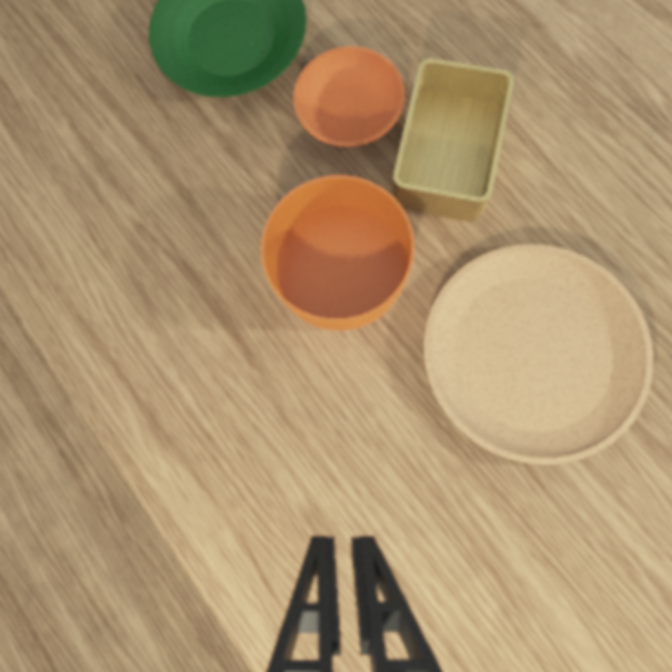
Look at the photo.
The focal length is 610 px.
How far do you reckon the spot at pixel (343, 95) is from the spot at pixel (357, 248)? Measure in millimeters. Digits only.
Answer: 144
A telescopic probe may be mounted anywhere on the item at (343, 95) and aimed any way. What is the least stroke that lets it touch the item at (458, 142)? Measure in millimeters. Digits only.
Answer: 6
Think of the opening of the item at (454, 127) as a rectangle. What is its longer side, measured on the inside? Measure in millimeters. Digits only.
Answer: 109
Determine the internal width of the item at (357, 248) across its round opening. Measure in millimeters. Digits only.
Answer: 112
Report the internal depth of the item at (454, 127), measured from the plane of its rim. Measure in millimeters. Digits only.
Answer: 39
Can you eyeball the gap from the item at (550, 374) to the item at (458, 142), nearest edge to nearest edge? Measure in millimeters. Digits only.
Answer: 33
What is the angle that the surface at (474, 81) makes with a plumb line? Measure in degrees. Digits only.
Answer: 0
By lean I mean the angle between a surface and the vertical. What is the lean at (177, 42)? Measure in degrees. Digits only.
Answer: 62
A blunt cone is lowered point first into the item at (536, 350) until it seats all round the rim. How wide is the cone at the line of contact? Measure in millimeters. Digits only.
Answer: 163
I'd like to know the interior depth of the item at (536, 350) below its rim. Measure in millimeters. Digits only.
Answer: 12
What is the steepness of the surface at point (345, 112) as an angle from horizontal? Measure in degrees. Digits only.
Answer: 0
